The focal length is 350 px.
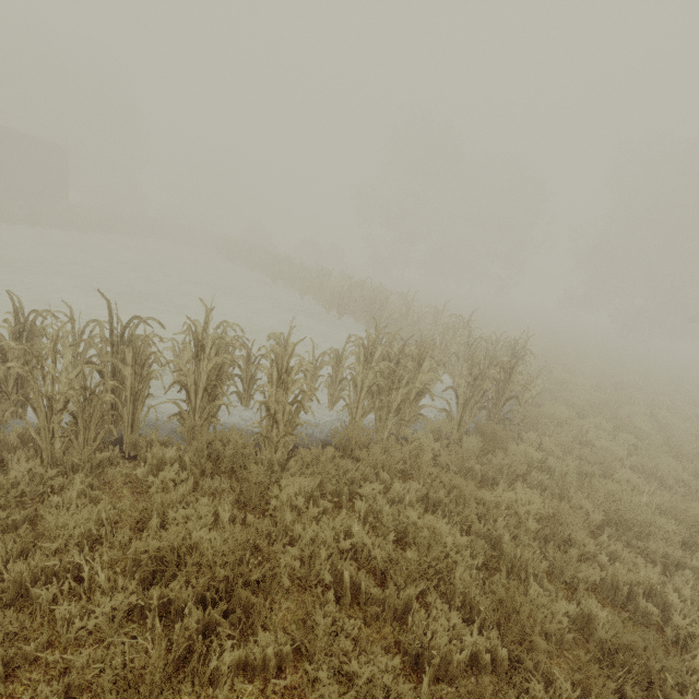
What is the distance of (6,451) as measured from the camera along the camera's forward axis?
3.89 metres

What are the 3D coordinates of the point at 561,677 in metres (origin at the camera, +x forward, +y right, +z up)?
(2.85, 1.73, -2.68)

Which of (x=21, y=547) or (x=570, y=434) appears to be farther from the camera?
(x=570, y=434)

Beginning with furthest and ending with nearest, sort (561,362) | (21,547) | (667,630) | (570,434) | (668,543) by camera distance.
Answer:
1. (561,362)
2. (570,434)
3. (668,543)
4. (667,630)
5. (21,547)

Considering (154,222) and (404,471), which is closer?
(404,471)

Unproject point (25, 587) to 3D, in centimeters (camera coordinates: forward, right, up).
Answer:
(278, -258, -189)

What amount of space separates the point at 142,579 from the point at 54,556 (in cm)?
78

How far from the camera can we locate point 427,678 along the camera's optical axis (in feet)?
8.78

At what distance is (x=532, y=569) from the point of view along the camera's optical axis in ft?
12.7

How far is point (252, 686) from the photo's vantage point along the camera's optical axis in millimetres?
2584

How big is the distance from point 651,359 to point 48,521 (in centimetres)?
2990

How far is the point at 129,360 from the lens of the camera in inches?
171

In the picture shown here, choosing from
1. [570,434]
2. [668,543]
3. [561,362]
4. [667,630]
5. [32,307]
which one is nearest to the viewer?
[667,630]

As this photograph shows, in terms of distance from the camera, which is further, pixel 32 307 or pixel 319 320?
pixel 319 320

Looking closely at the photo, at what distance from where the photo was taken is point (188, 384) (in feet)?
15.6

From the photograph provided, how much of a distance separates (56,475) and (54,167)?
3139 centimetres

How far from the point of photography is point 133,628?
2766mm

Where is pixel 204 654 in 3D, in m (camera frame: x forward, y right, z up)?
(2.68, -1.11, -2.34)

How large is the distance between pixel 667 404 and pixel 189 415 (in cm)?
1456
